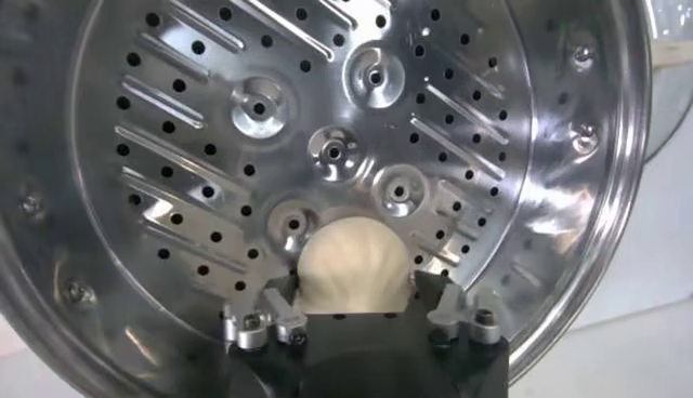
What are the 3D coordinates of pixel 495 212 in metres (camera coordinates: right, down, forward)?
(0.107, 0.005, 0.259)

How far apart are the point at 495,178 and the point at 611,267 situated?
1.241 ft

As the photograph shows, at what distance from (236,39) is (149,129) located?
6.8cm

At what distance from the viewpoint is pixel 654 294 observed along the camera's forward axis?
21.06 inches

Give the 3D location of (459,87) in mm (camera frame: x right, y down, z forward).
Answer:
(72, -77, 232)

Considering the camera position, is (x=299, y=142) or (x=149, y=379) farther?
(x=299, y=142)

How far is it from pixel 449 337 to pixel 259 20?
0.187 meters

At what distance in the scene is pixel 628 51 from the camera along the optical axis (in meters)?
0.179

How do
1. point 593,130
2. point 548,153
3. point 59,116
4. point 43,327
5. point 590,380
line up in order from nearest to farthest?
point 43,327, point 59,116, point 593,130, point 548,153, point 590,380

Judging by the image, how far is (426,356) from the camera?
137 mm

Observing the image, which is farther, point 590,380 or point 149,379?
point 590,380

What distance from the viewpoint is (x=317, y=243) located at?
24.5cm

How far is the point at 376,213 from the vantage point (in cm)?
23.7

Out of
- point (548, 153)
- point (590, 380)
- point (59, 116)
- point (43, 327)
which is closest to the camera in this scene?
point (43, 327)

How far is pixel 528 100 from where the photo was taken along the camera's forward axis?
9.62 inches

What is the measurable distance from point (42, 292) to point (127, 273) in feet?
0.179

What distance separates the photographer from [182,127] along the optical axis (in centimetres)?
19.7

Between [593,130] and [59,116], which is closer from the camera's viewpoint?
[59,116]

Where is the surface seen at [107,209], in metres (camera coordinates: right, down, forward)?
(-0.131, 0.002, 0.192)

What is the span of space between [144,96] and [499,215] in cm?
24.0

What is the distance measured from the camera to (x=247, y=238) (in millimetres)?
221

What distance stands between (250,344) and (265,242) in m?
0.089

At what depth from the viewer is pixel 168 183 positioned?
20.2cm
